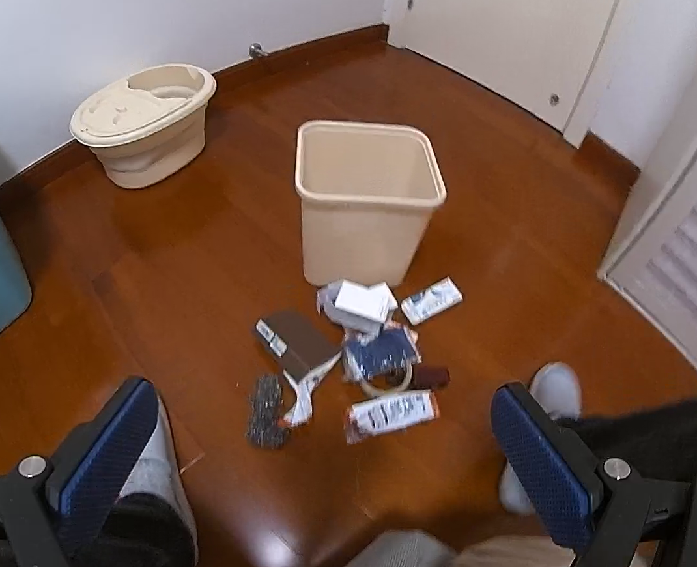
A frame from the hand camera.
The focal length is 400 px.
Which one is deeper in the image, the spot at (302, 67) or the spot at (252, 214)?
A: the spot at (302, 67)
B: the spot at (252, 214)
=> A
How far is the spot at (182, 383) from me, looking through this camera?
A: 151 cm
B: 101 cm
C: 67 cm
=> C
Please compare the spot at (535, 4) and the spot at (629, 377) and say which is nearer to the camera.
A: the spot at (629, 377)
B: the spot at (535, 4)
=> A
What depth does the camera see the spot at (129, 115) at?
A: 406 cm
B: 84 cm
C: 143 cm
D: 240 cm
=> B
Camera distance of the spot at (123, 229)?
A: 52 cm
B: 139 cm
C: 85 cm
=> C
Distance, the spot at (182, 383) to the spot at (302, 67)?
A: 175 cm
B: 124 cm
C: 246 cm
=> B
